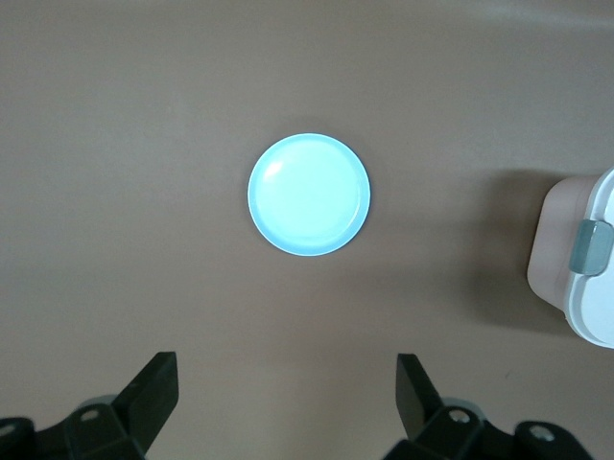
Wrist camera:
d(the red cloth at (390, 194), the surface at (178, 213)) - red cloth not found
the surface at (564, 199) observed depth - 20.4 in
pixel of the white lidded box - (584, 268)
pixel of the blue plate - (309, 195)
straight-line distance the surface at (73, 445) to the can at (430, 308) - no can visible
